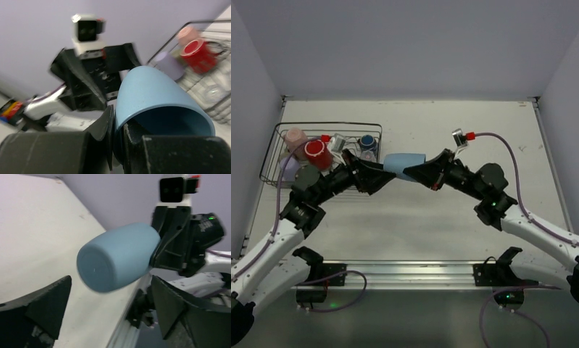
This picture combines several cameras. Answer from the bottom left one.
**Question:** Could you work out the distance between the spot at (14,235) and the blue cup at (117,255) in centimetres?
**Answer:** 42.8 cm

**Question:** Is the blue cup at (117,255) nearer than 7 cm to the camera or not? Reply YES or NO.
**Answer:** NO

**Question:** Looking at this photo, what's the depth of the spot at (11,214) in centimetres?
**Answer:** 45.0 cm

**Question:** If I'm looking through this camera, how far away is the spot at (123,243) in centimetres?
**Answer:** 14.0 cm

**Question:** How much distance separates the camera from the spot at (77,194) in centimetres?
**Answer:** 85.2 cm

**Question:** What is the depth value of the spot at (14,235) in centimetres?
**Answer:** 41.7 cm

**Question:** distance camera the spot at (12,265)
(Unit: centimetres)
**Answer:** 36.5 cm

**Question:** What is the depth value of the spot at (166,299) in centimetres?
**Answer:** 10.2 cm

